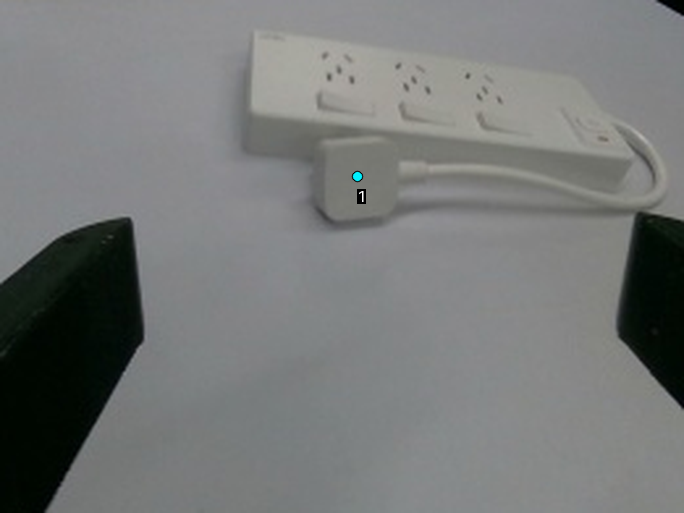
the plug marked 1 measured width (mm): 38
